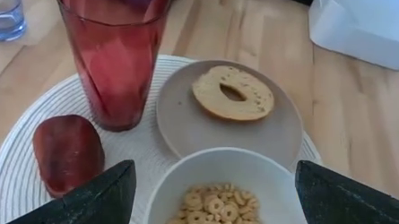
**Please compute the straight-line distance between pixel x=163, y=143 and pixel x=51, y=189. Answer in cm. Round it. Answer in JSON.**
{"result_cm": 13}

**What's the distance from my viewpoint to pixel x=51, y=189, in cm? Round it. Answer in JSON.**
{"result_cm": 25}

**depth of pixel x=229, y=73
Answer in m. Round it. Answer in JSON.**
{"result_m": 0.40}

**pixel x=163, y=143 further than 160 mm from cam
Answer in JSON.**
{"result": true}

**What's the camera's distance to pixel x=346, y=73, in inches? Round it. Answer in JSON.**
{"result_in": 20}

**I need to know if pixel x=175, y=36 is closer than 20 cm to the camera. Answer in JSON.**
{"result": false}

